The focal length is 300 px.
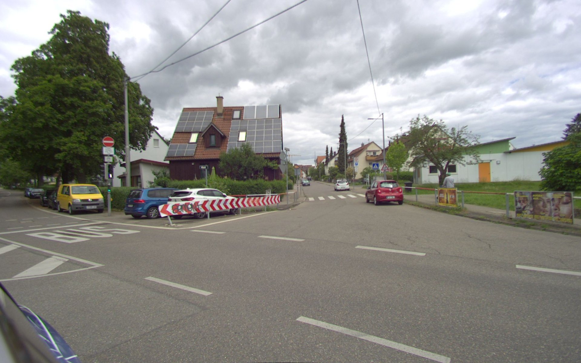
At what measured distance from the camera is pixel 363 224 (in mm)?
10781

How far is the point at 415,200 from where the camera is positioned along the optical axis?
63.2 ft

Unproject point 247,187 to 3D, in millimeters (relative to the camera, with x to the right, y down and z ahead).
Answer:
(-2928, 528, 23068)

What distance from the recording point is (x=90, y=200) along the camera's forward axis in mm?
19507

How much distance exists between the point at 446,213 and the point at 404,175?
46812 millimetres

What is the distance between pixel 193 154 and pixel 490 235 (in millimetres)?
23244

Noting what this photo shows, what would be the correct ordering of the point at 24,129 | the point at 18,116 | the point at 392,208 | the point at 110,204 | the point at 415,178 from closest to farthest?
the point at 392,208 → the point at 110,204 → the point at 18,116 → the point at 24,129 → the point at 415,178

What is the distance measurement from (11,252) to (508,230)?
13.7 metres

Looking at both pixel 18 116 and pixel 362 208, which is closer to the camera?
pixel 362 208

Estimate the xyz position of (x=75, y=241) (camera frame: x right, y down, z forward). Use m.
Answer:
(-6.42, 1.82, 9.20)

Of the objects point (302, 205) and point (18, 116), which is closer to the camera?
point (302, 205)

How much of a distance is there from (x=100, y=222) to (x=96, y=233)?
188 inches

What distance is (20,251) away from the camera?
7.96m

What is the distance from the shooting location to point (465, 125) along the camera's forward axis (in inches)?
1104

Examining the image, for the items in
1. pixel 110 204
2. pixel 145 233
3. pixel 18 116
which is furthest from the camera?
pixel 18 116

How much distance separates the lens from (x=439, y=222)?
1066 cm

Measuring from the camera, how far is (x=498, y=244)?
699 cm

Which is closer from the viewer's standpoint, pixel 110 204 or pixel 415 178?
pixel 110 204

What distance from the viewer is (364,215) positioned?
13463mm

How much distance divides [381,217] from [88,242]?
34.1 feet

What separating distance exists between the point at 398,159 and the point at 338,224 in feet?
131

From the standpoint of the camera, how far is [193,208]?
44.2 feet

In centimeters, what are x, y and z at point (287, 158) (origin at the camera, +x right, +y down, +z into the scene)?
(9, -165, 2302)
